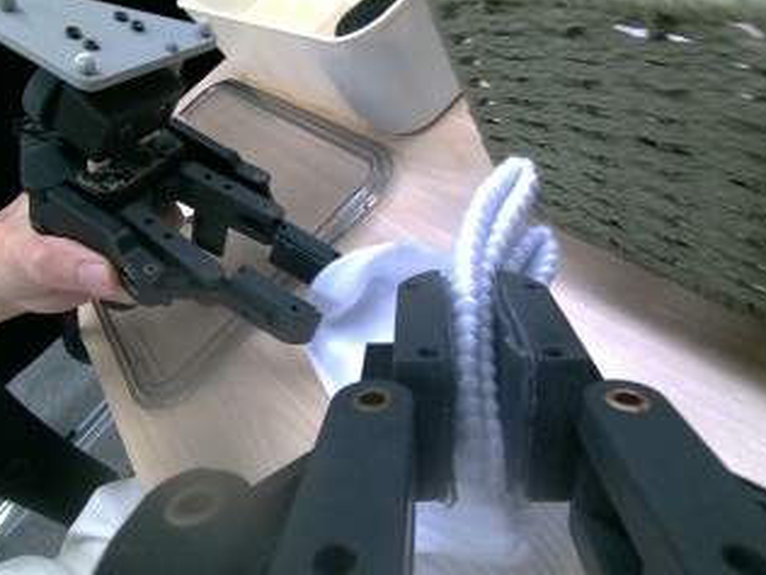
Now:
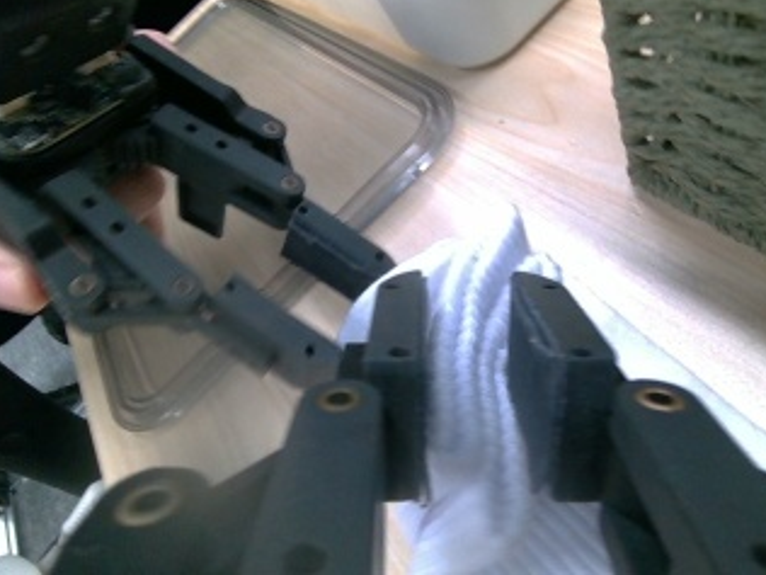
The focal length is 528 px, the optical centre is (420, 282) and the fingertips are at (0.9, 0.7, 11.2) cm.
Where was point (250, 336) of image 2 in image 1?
[255, 300]
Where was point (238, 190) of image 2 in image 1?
[238, 217]
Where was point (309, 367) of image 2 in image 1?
[293, 320]
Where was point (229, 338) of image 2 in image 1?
[240, 304]
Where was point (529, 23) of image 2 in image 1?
[446, 101]
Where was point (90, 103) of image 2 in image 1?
[146, 161]
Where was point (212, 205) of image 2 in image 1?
[218, 229]
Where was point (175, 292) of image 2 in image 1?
[207, 273]
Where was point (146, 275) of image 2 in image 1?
[187, 264]
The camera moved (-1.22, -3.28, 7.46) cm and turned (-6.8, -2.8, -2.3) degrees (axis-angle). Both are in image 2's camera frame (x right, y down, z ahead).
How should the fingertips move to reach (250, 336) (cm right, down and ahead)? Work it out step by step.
In image 1: (255, 300)
Lens distortion: small
Without the rotation = (255, 300) rotated by (6.8, 2.8, 2.3) degrees = (283, 231)
Disparity in y = 231 − 336 = -105 px
Pixels from centre = 231 − 282 = -51 px
Depth = (focal length × move down − pixels from centre × move ahead) ÷ disparity = (528 × (-3.28) − (-51) × 7.46) ÷ (-105) = (-1731.84 − (-380.46)) ÷ (-105) = -1351.38 ÷ (-105) = 12.9 cm
Right of the camera = (x − centre x) × depth ÷ focal length = (250 − 420) × 12.9 ÷ 528 = -4.2 cm
Down from the camera = (y − centre y) × depth ÷ focal length = (336 − 282) × 12.9 ÷ 528 = 1.3 cm
Offset = (right, down, depth) − fingertips = (-4.2, 1.3, 12.9) − (0.9, 0.7, 11.2) = (-5.1, 0.6, 1.7) cm
Would closing now pinch that exact spot? no
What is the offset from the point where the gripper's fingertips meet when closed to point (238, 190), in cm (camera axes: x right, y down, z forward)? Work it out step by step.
In image 1: (238, 217)
Lens distortion: small
Without the rotation = (238, 217) rotated by (6.8, 2.8, 2.3) degrees = (267, 147)
Disparity in y = 147 − 190 = -43 px
Pixels from centre = 147 − 282 = -135 px
Depth = (focal length × move down − pixels from centre × move ahead) ÷ disparity = (528 × (-3.28) − (-135) × 7.46) ÷ (-43) = (-1731.84 − (-1007.1)) ÷ (-43) = -724.74 ÷ (-43) = 16.9 cm
Right of the camera = (x − centre x) × depth ÷ focal length = (238 − 420) × 16.9 ÷ 528 = -5.8 cm
Down from the camera = (y − centre y) × depth ÷ focal length = (190 − 282) × 16.9 ÷ 528 = -2.9 cm
Offset = (right, down, depth) − fingertips = (-5.8, -2.9, 16.9) − (0.9, 0.7, 11.2) = (-6.7, -3.6, 5.7) cm
Would closing now pinch that exact spot? no
